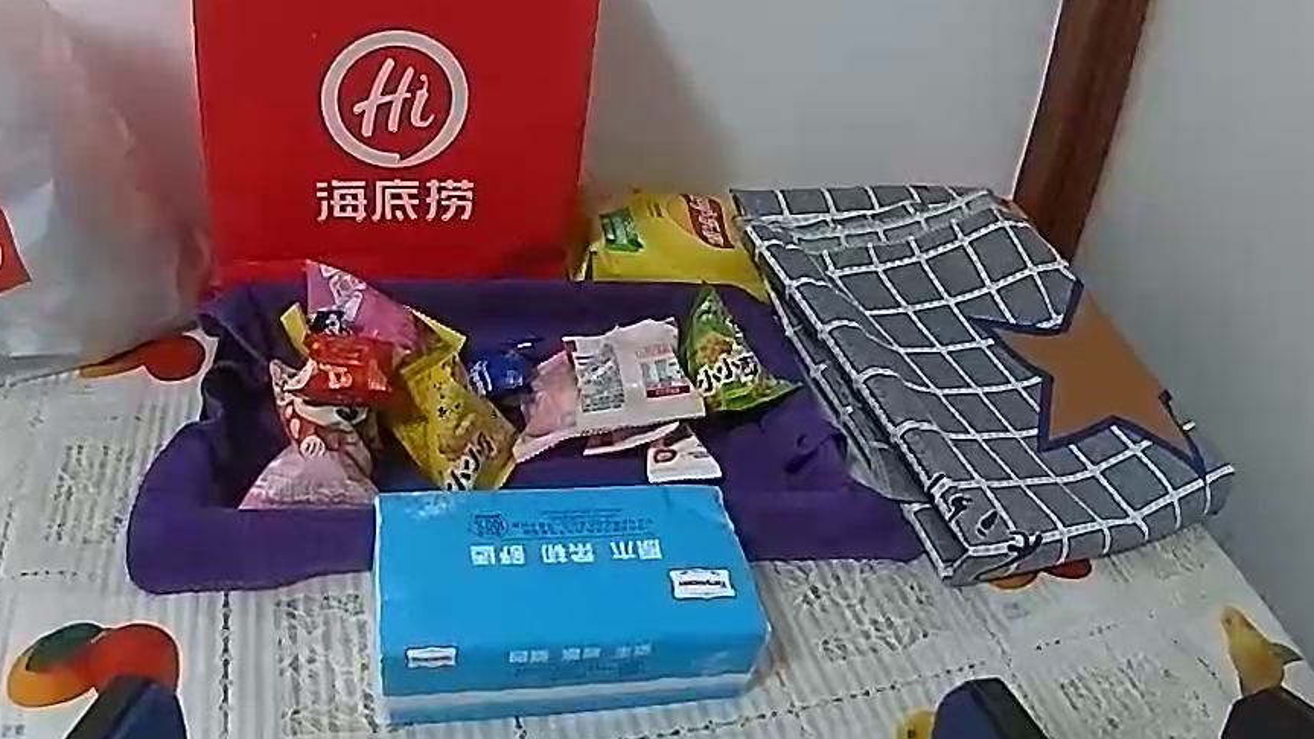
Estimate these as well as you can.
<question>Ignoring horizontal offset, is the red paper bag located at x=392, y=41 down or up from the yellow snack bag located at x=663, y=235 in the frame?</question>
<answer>up</answer>
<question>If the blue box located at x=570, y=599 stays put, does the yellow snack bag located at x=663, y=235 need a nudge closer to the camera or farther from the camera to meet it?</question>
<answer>closer</answer>
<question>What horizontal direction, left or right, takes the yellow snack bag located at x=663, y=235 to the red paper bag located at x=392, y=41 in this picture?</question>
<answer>left</answer>
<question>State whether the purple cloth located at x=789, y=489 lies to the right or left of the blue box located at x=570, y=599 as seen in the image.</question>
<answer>right</answer>
